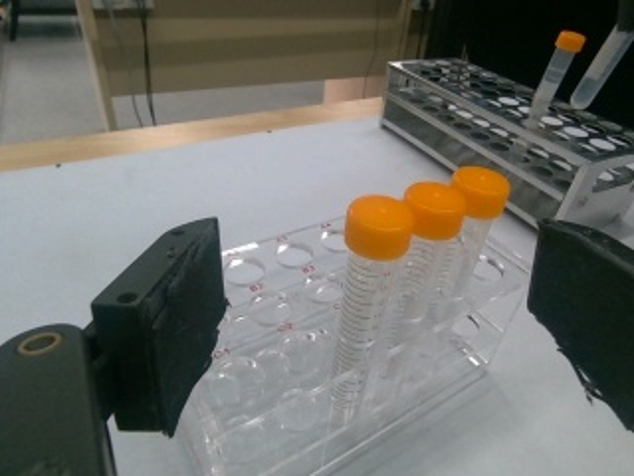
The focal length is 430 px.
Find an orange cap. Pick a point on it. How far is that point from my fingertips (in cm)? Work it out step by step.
Where the fingertips would meet: at (371, 245), depth ≈ 11.2 cm
Orange cap: at (377, 223), depth ≈ 12.6 cm
Forward = object depth - fingertip depth = 12.6 - 11.2 = 1.4 cm
Right of the fingertips ≈ 0.3 cm
Down from the fingertips ≈ -0.6 cm
Total distance = √(forward² + right² + down²) = √(1.4² + 0.3² + (-0.6)²) = 1.6 cm
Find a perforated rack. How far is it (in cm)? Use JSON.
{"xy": [575, 163], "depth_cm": 30.2}
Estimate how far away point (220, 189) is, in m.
0.36
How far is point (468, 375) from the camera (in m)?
0.23
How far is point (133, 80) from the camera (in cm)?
142.1
